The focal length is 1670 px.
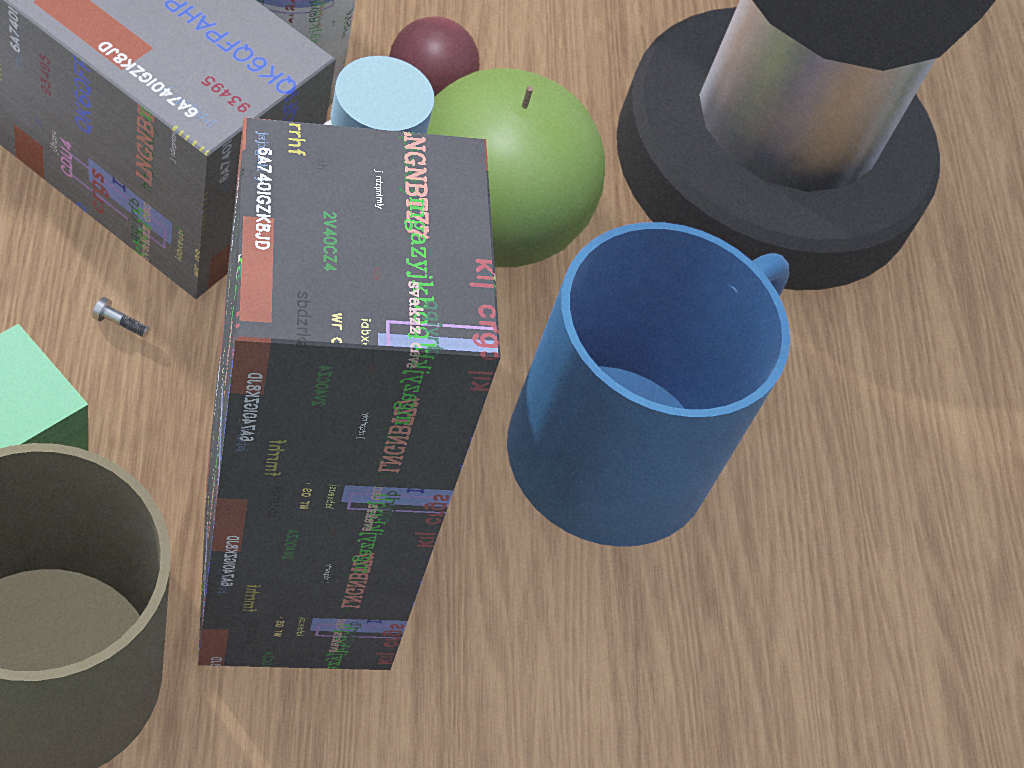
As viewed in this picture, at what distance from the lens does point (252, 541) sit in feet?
1.655

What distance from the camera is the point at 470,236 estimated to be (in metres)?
0.446

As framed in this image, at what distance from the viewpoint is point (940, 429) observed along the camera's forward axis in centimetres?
70.2

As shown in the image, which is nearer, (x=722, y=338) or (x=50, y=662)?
(x=50, y=662)

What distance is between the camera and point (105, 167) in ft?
2.102

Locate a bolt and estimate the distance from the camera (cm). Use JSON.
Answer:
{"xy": [118, 317], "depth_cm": 64.2}

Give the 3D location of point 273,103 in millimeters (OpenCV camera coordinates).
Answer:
(-87, -102, 609)

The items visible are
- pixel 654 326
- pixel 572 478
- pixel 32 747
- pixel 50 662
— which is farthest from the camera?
pixel 654 326

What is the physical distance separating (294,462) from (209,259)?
0.203 metres

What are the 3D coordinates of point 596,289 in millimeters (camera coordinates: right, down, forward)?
(32, -35, 627)

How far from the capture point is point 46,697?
0.489 metres

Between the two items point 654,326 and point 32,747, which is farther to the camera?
point 654,326

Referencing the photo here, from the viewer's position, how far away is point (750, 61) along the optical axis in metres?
0.679

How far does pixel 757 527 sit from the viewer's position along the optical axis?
0.658 meters

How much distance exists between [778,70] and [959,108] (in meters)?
0.182

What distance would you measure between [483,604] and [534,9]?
1.026ft

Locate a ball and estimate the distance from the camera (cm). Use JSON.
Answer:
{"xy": [437, 50], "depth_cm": 71.1}

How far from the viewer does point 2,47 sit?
63.2cm

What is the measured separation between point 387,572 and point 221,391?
7.9 centimetres
